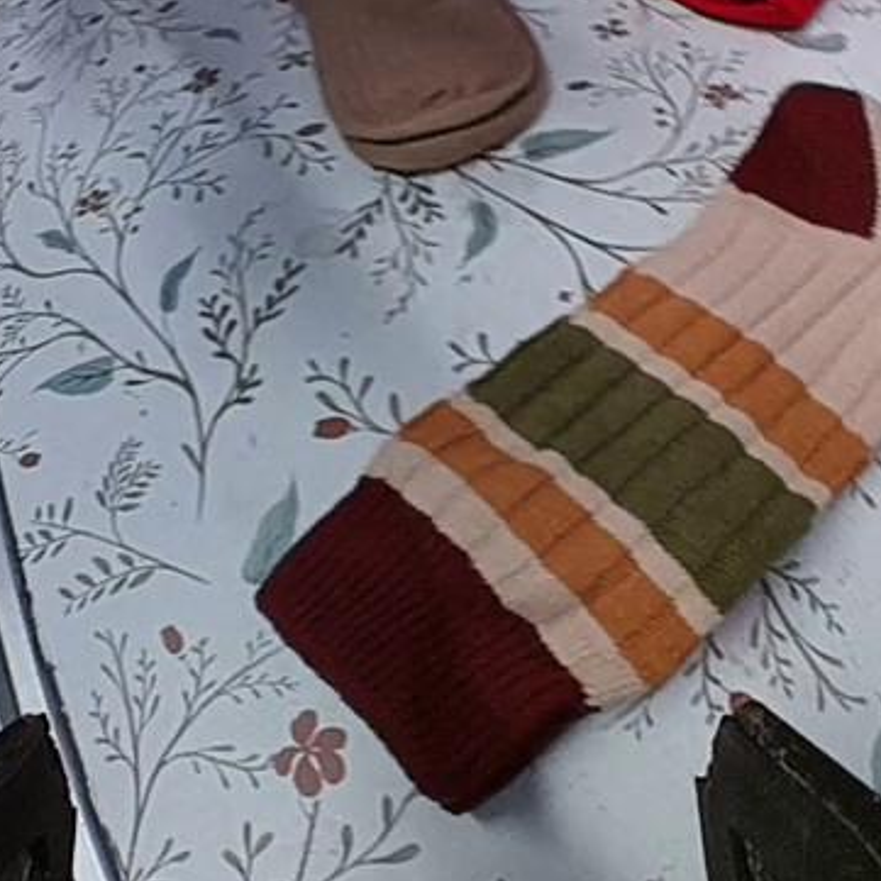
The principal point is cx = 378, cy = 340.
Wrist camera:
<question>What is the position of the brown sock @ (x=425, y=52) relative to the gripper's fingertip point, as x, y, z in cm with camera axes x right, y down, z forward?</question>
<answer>[1.7, -16.0, 20.6]</answer>
